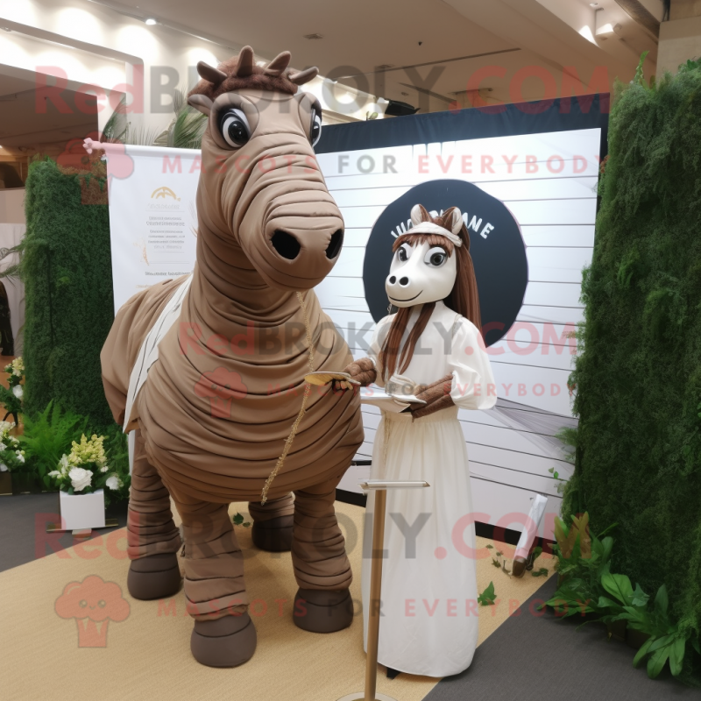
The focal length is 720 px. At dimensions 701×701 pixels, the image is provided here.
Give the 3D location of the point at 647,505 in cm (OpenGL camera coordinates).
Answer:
(102, -53, -244)

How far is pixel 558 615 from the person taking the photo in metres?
2.59

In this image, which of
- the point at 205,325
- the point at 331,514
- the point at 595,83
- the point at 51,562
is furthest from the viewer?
the point at 595,83

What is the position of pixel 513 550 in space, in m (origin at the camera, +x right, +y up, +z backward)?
(0.71, -0.88, -3.13)

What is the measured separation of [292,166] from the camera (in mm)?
1715

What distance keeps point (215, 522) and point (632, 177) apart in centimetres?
174

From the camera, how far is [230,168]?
5.89 feet

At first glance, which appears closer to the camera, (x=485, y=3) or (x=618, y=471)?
(x=618, y=471)

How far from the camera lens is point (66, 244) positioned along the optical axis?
3955 mm

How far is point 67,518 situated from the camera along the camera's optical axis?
330 centimetres

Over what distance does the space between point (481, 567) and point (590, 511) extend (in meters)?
0.59

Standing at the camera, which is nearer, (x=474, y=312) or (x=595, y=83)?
(x=474, y=312)

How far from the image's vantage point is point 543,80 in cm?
798

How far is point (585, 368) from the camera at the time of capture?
257 centimetres

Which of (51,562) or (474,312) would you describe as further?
(51,562)

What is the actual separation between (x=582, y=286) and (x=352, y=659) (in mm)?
1493

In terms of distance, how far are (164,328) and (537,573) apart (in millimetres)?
1789

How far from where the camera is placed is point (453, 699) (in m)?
2.09

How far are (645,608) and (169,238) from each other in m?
2.74

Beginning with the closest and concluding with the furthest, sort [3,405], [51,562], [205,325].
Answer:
[205,325], [51,562], [3,405]

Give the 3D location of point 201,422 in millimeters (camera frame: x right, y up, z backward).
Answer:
(-414, -202, -1994)

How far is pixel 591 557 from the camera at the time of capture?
99.1 inches

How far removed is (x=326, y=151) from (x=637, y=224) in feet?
5.62
